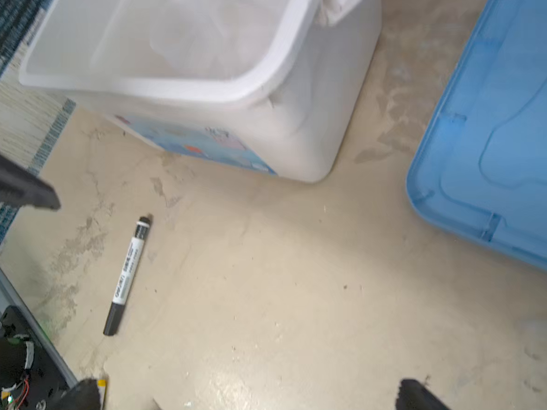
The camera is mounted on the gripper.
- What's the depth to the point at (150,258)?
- 38.7 cm
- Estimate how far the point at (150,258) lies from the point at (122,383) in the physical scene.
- 13.9 cm
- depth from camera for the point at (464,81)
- 29.7 cm
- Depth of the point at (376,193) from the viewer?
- 30.0 cm
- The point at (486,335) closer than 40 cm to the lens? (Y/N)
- Y
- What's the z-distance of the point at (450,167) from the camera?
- 27.7 cm
